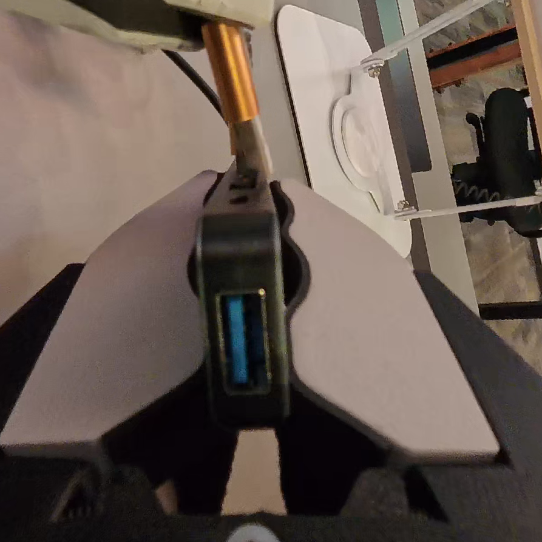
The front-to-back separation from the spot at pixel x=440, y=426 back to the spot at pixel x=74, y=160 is 0.14 m.
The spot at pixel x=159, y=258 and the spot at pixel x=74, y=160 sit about 0.14 m from each other.
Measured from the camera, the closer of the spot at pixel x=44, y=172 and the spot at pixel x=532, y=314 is the spot at pixel x=44, y=172.
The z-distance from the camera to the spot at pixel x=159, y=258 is 0.09 m.
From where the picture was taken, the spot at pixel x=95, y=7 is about 0.07 m away.
